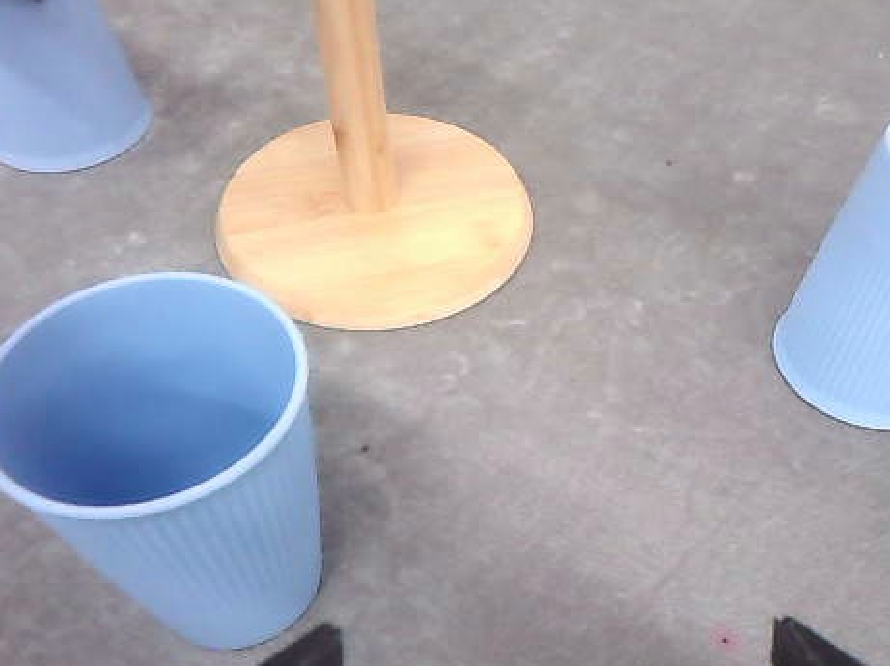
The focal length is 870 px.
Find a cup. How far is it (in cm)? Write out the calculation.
Location: (139, 414)
Opposite edges: (38, 315), (319, 547)
Size in the image = sqrt((319 - 38)^2 + (547 - 315)^2) = 364 px
True size: about 10.6 cm
Depth = focal length * true size / size in the image = 870 * 10.6 / 364 = 25.3 cm
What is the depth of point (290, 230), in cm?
41.0
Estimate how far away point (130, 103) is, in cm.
46.0
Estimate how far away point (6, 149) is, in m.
0.442
